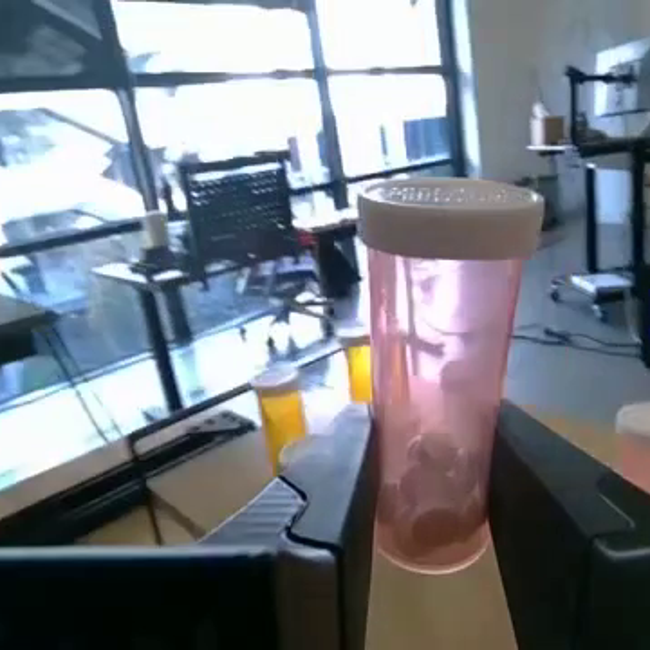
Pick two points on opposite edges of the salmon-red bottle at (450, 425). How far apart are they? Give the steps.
True size ≈ 6.4 cm
Opposite edges: (450, 179), (450, 571)
Apparent size = 571 - 179 = 392 px
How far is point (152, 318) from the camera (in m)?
2.556
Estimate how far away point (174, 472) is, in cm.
35.5
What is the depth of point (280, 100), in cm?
407.9
